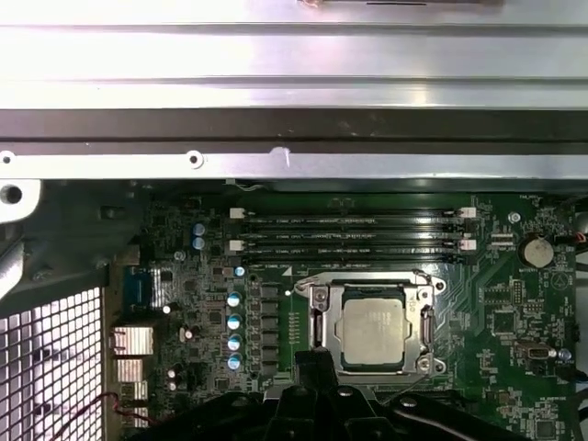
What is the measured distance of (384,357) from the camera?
239 mm

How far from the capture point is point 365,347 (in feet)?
0.78

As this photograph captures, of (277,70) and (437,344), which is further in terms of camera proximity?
(277,70)

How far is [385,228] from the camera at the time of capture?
24.5cm

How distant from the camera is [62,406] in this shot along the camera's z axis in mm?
260

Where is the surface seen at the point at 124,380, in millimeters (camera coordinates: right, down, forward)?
(-100, 94, 217)

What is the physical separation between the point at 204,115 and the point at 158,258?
0.563ft

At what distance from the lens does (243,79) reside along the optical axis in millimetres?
268

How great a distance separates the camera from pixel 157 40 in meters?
0.27

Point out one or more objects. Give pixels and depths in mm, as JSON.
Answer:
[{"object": "cpu", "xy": [373, 331], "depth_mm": 238}]

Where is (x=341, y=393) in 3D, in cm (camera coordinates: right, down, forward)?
(1.5, 5.2, 11.1)

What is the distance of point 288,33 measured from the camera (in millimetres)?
268

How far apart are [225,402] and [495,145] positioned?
104 mm

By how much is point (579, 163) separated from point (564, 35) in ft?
0.82

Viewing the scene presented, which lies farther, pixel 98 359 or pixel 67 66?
pixel 67 66

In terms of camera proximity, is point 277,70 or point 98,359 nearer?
point 98,359

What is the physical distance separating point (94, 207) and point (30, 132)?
0.06 meters

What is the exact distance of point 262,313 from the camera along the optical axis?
0.24 m
